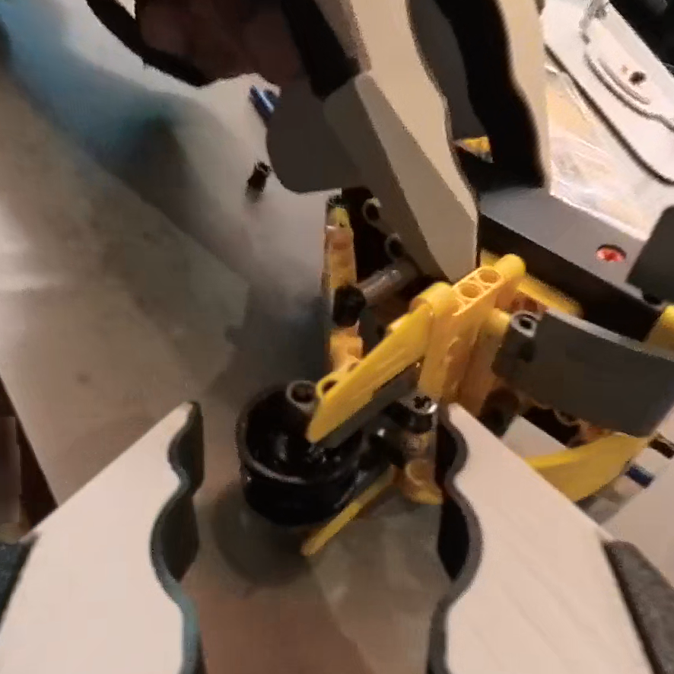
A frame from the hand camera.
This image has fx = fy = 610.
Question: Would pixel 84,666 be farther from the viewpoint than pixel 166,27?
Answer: No

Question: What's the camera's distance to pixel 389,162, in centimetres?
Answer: ~16.2 cm

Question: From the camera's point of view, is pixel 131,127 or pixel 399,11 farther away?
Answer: Pixel 131,127

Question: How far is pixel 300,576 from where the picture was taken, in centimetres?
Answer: ~15.6 cm

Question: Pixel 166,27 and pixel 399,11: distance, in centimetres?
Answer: ~8.0 cm

